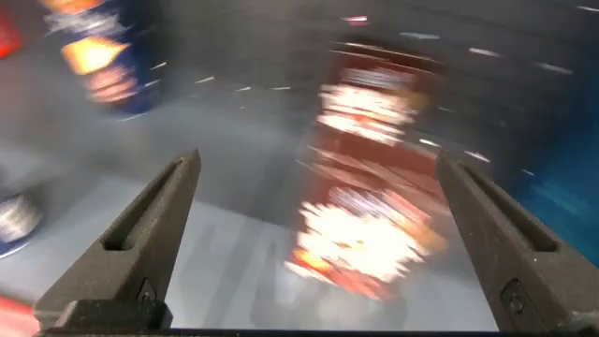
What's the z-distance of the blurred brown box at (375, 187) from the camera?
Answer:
Its depth is about 22.5 cm.
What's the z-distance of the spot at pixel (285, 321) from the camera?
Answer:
Its depth is about 28.2 cm.
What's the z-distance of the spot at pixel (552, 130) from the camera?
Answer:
Its depth is about 34.0 cm.
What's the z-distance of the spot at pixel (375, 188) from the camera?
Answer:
Its depth is about 22.6 cm.
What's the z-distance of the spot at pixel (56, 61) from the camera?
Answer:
Its depth is about 44.9 cm.
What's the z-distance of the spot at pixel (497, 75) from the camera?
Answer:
Its depth is about 35.6 cm.
